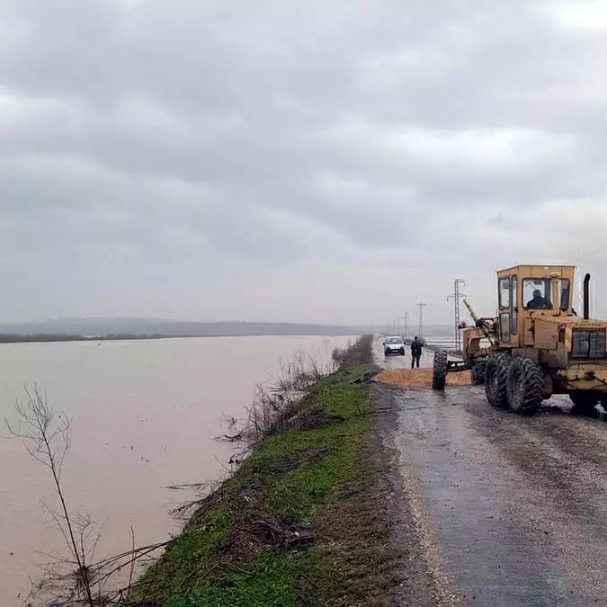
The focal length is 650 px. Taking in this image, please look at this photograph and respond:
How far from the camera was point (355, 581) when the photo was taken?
562 cm

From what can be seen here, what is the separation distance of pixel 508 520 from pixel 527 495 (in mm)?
1021

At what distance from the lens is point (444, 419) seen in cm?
1438

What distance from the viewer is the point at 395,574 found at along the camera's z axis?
562 centimetres

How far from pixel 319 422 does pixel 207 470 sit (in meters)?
2.86

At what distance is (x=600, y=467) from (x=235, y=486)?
18.2 ft

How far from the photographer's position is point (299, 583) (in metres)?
5.73

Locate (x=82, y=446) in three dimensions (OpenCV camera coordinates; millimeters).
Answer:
(-5815, 3758, 17094)

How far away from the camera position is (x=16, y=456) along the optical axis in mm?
16125

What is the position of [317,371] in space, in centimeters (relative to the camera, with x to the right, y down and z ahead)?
(80, 378, 3597)

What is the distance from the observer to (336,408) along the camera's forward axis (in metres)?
17.1

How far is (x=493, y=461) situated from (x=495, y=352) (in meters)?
7.99

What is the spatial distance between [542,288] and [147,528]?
10.4m

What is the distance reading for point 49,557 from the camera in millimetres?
9516

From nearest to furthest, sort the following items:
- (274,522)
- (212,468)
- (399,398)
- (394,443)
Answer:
1. (274,522)
2. (394,443)
3. (212,468)
4. (399,398)

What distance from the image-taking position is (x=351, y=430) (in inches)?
530

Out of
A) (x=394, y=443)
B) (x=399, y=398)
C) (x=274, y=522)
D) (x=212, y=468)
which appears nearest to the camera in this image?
(x=274, y=522)

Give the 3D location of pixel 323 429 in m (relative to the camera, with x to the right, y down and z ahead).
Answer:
(0.45, 2.84, 14.67)

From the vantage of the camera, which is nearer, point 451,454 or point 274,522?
point 274,522

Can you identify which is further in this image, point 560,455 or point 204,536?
point 560,455

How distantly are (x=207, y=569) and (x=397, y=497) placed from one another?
2.65 metres

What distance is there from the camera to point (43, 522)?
1115cm
